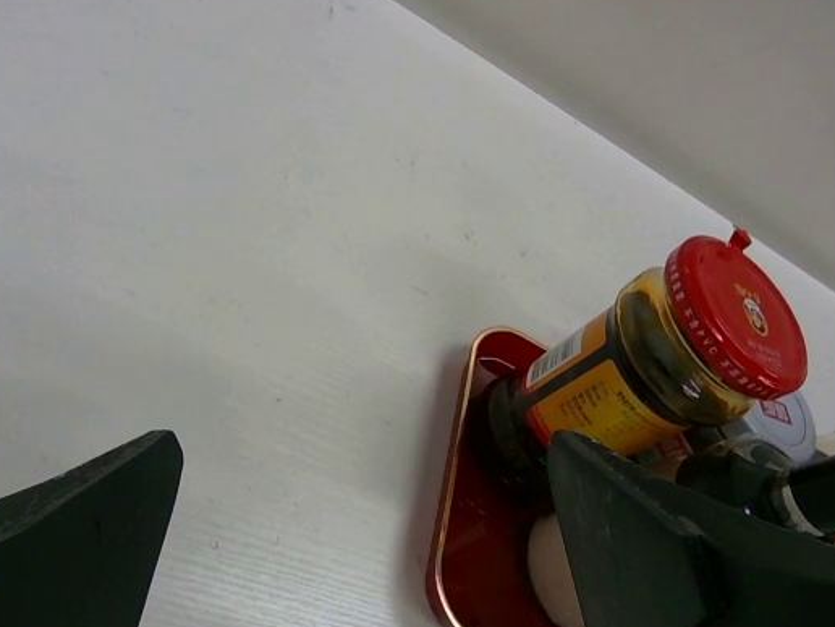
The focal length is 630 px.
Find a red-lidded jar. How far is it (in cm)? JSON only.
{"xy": [696, 341], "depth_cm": 21.1}
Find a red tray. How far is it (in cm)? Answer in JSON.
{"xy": [478, 580], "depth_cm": 28.0}
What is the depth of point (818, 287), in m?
0.631
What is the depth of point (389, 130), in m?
0.406
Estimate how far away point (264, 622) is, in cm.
23.2
